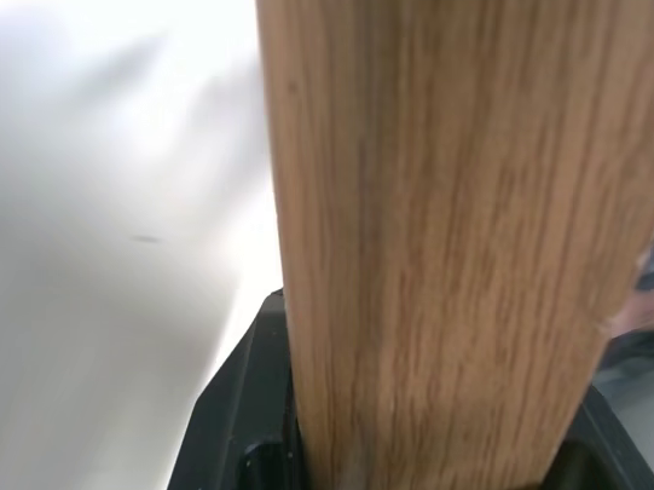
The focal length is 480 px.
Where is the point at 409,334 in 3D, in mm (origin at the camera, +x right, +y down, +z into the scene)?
(9, 10, 52)

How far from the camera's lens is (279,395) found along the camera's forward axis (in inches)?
2.49

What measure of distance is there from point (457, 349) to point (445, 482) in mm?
19

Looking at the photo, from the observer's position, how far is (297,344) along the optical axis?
0.06 m

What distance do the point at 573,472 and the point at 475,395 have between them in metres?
0.02

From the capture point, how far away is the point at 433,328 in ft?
0.17

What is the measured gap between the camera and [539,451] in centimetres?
5.8

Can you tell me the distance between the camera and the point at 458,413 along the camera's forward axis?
0.181ft

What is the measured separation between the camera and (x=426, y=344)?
52 millimetres

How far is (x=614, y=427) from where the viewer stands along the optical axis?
61mm

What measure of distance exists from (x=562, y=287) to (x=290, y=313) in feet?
0.10

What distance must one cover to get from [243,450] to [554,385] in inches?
1.49

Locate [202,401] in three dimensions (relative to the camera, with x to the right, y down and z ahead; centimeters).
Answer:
(-1.7, 2.1, 6.5)

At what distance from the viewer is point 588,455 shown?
0.06 meters

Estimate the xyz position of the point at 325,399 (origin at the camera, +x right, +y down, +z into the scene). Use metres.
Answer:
(0.000, 0.019, 0.057)

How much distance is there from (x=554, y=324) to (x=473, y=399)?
0.042 ft

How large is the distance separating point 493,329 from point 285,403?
28 millimetres

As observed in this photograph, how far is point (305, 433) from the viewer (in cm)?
6.2
